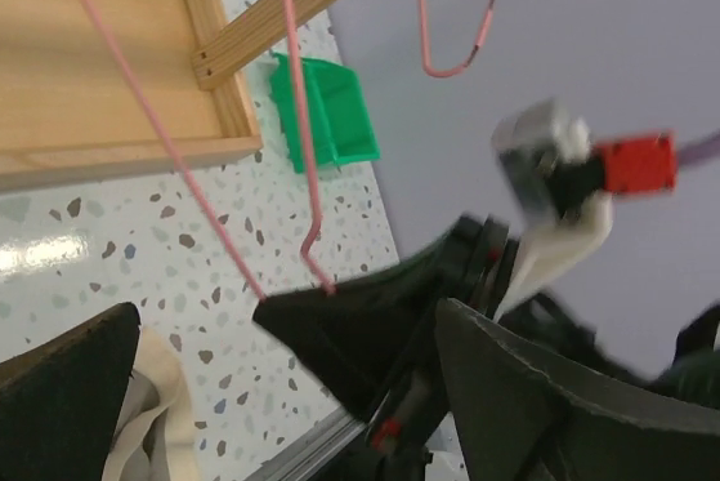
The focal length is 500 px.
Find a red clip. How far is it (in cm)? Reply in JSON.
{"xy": [640, 163], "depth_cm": 15.0}
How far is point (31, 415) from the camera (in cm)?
8.9
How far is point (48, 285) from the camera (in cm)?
44.0
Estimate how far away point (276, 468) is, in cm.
58.3
